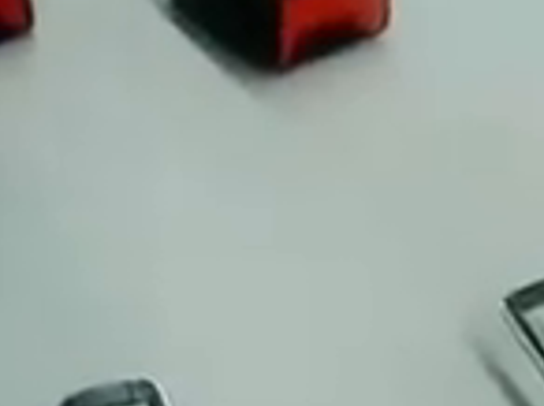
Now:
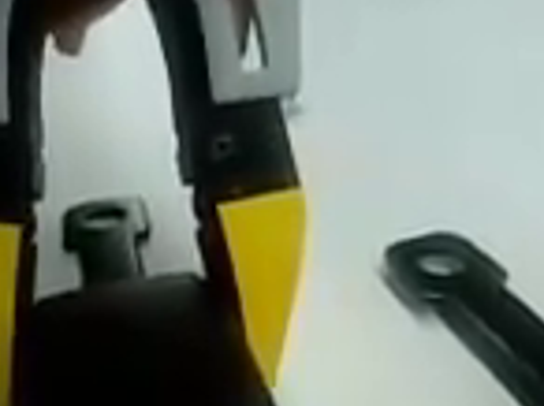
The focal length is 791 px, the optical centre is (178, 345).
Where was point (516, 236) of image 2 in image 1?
out of view
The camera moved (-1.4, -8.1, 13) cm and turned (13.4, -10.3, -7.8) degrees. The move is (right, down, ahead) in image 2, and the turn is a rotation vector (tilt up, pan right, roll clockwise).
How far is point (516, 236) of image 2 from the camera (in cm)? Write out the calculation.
In image 1: out of view, so can't triangulate
Depth ≈ 24.4 cm
